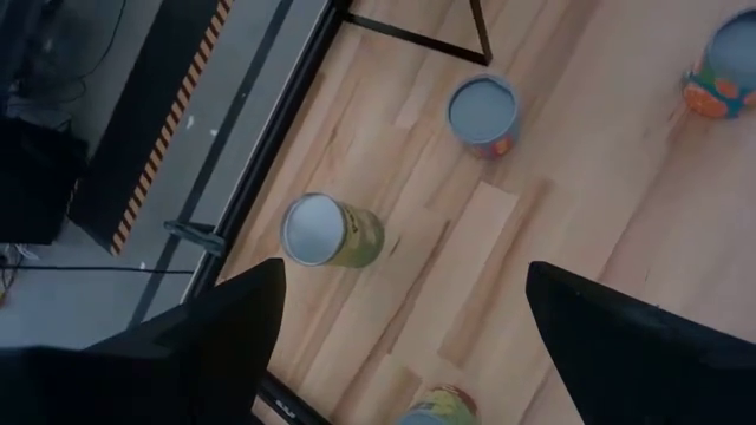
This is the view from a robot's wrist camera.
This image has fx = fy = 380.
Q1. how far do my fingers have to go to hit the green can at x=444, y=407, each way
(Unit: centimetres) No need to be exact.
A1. 4 right, 20 down and 15 forward

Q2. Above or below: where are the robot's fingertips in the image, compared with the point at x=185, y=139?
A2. below

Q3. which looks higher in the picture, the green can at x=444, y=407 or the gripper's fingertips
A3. the gripper's fingertips

